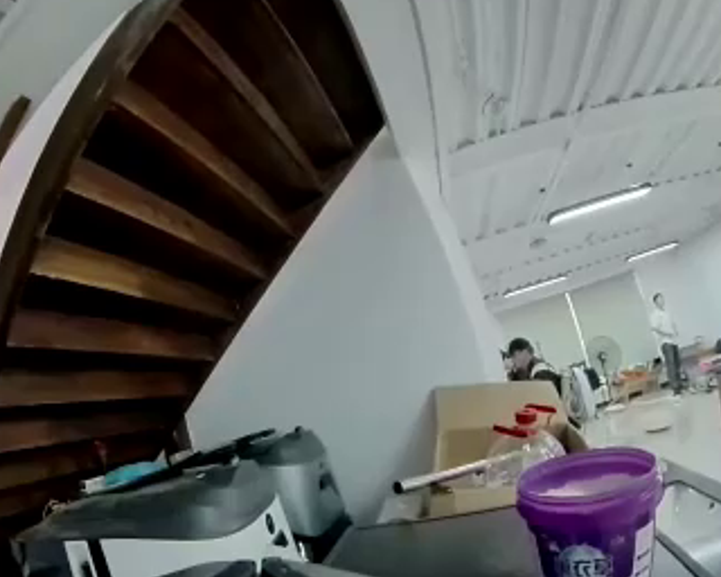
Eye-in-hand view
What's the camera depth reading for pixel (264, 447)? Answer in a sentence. Pixel (264, 447) has a depth from the camera of 1.18 m.
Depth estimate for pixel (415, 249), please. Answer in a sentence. Seen from the camera, pixel (415, 249) lies at a depth of 1.84 m.
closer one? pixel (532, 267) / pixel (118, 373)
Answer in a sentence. Checking pixel (532, 267) against pixel (118, 373), the one with less depth is pixel (118, 373).
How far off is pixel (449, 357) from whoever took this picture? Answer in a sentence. The depth of pixel (449, 357) is 1.69 m.
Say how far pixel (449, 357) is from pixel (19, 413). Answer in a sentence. The Euclidean distance from pixel (449, 357) to pixel (19, 413) measures 2.04 m.
